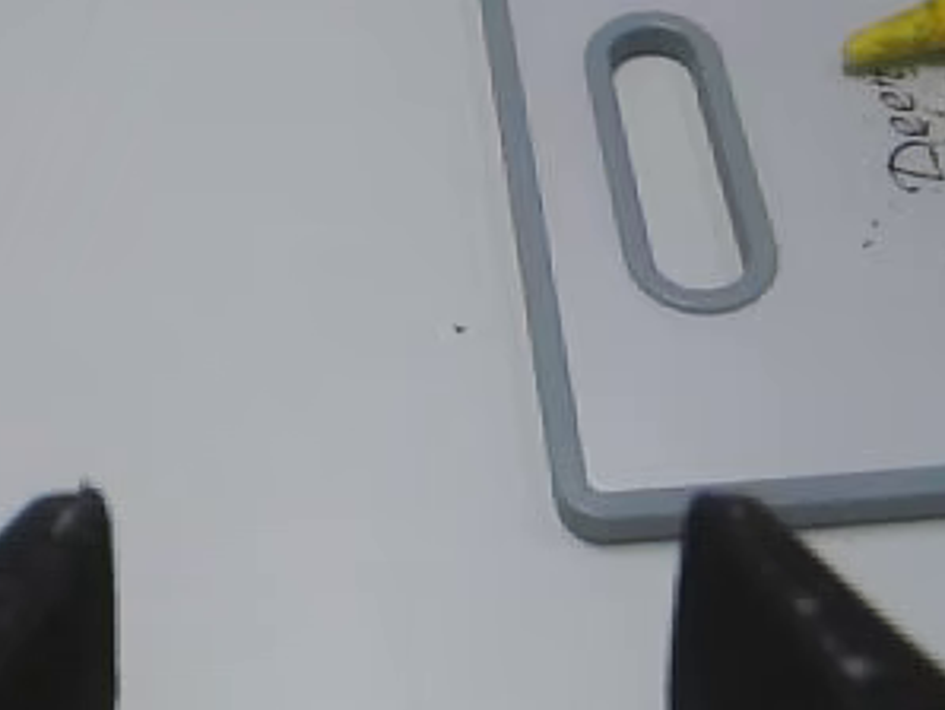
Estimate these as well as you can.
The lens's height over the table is 0.34 m.
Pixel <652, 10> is 0.00 m above the table.
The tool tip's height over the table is 0.23 m.
